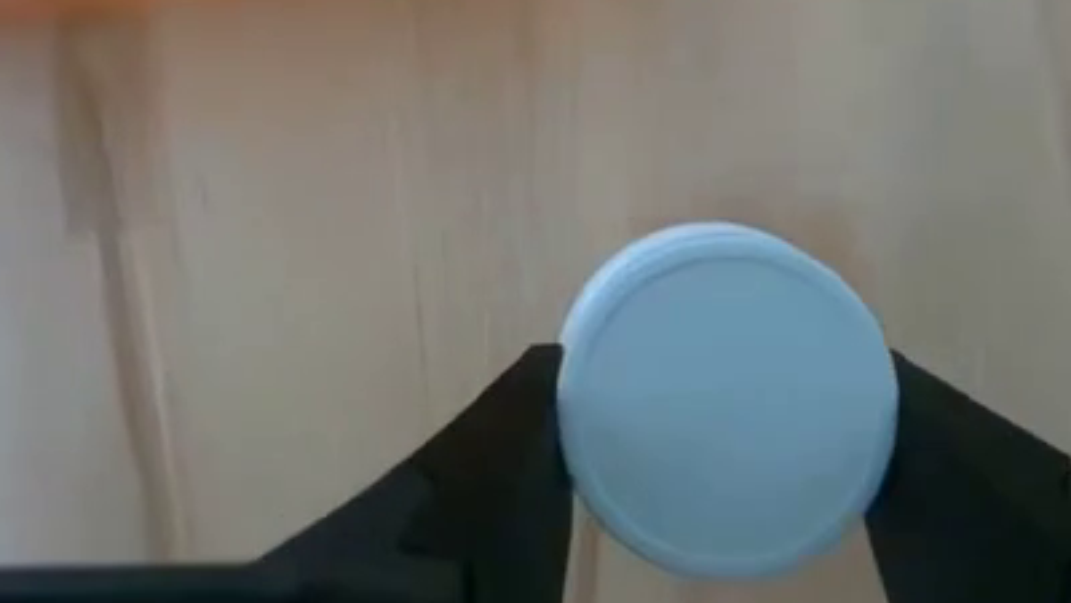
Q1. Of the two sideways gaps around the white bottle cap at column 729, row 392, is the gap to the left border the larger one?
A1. yes

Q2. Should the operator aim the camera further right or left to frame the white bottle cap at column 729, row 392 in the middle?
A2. right

